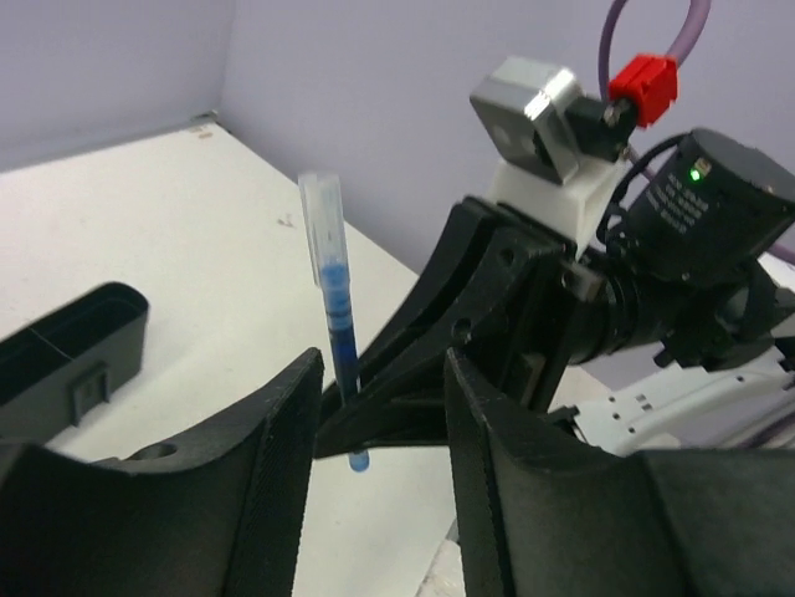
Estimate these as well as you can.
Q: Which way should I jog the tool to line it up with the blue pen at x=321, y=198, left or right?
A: left
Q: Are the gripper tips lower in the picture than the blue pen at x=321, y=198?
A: yes
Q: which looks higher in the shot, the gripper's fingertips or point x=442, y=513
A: the gripper's fingertips
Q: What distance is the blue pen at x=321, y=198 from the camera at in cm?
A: 15.3
